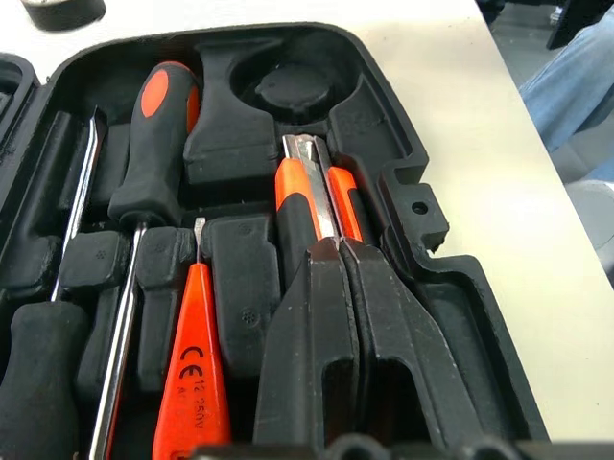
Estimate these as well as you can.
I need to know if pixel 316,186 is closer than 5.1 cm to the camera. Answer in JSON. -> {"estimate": false}
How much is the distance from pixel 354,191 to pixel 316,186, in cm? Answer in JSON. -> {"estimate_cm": 1.3}
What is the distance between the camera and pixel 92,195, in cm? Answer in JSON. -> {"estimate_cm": 13.4}
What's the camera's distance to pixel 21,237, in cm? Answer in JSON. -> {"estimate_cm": 11.7}
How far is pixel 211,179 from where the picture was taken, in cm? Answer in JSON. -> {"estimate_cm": 13.0}
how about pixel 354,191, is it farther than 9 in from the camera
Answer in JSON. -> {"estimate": false}
